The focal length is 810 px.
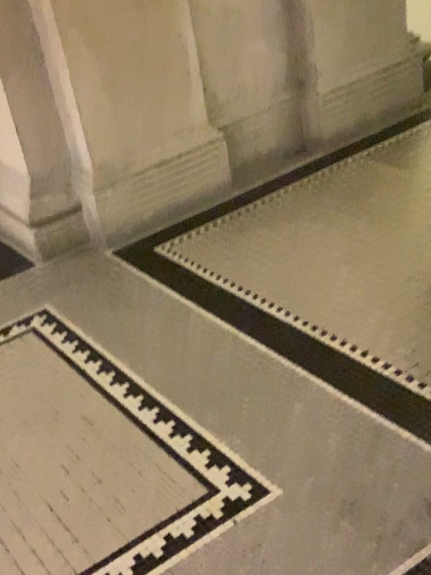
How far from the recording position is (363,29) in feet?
11.6

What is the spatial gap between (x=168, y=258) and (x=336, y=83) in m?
1.17

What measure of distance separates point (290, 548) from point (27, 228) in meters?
1.88

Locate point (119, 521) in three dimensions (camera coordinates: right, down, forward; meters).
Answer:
(-0.22, 0.53, 1.82)

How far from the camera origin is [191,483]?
6.22ft

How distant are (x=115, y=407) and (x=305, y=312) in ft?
2.19

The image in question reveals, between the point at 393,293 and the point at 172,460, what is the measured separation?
0.92 metres

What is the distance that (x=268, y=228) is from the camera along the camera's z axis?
3054 millimetres

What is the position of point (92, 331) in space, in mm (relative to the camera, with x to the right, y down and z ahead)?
(-396, 141, 2588)

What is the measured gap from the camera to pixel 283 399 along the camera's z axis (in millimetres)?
2116

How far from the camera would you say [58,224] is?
312cm

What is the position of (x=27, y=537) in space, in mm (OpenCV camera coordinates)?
(-428, 571, 1811)

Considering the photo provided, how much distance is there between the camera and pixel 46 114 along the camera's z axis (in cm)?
295

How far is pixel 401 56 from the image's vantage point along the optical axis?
12.1 feet

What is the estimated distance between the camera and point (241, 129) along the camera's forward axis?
3405 mm

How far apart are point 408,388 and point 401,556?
0.54 meters

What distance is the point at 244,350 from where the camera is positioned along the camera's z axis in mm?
2352
